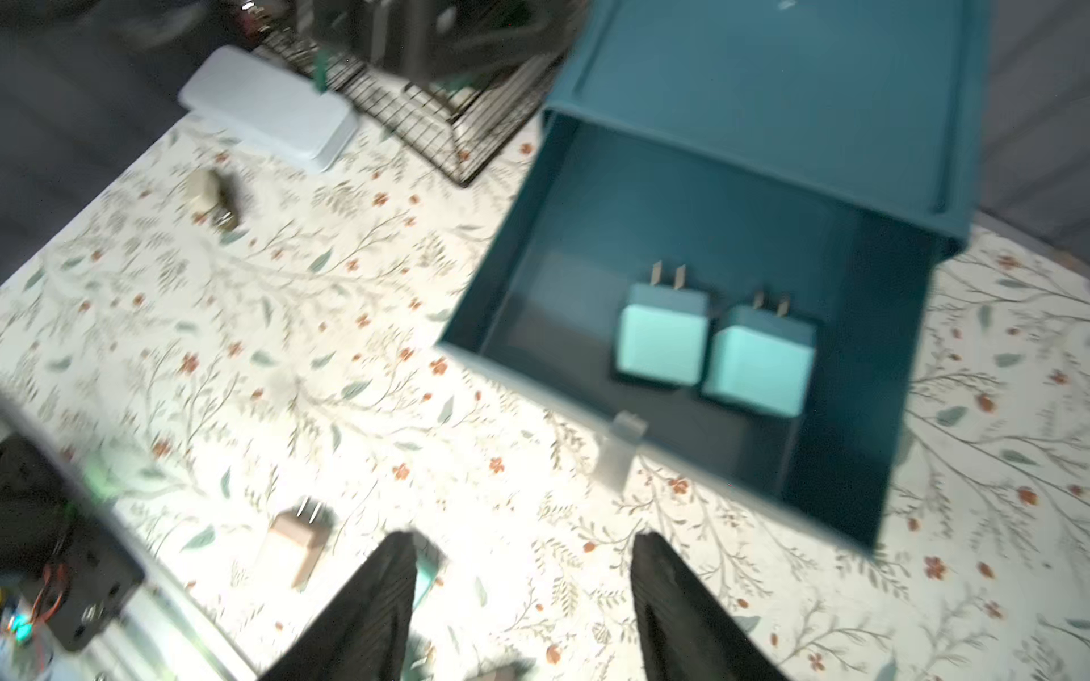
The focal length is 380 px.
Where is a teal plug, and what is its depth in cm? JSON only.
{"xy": [664, 315], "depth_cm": 19.3}
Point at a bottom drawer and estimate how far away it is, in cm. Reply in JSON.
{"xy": [562, 261], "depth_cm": 22.3}
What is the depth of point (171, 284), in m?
0.412
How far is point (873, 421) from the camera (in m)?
0.159
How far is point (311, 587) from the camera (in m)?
0.328
